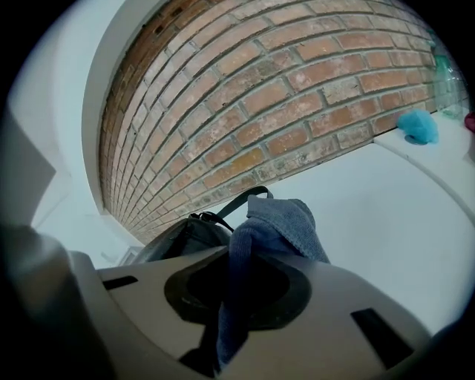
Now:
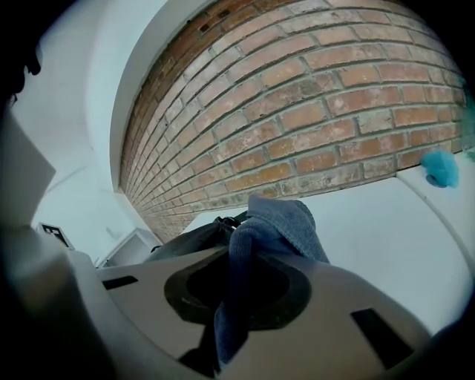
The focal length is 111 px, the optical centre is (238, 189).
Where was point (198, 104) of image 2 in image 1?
[161, 106]
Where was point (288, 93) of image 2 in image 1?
[246, 77]
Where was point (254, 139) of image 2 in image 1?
[221, 130]
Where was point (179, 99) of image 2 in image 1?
[143, 105]
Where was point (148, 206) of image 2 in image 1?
[136, 222]
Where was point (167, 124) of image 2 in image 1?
[135, 132]
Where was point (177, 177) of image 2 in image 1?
[156, 185]
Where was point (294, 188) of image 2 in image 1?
[271, 171]
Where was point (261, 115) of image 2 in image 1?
[223, 104]
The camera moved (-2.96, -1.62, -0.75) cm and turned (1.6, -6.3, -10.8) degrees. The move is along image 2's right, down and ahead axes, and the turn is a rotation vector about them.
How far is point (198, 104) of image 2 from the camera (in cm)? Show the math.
Match in image 1: (161, 106)
Lens distortion: too large to triangulate
Depth by eye ≈ 29.8 cm
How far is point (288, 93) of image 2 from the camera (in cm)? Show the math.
Match in image 1: (246, 77)
Lens distortion: too large to triangulate
Depth by eye ≈ 20.2 cm
